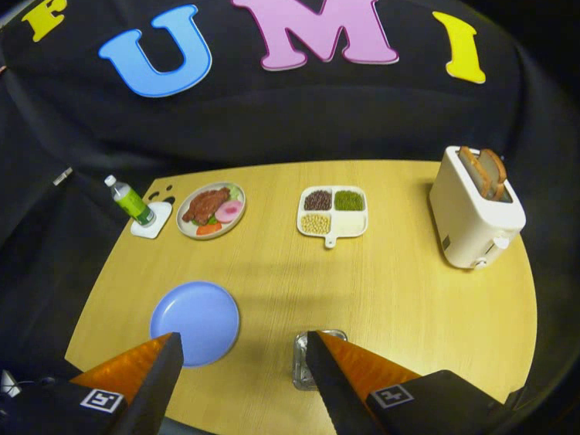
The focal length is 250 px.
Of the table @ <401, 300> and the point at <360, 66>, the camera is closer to the table @ <401, 300>.
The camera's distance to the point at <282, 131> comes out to 0.721 metres.
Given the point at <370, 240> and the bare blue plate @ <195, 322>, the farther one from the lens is the point at <370, 240>.
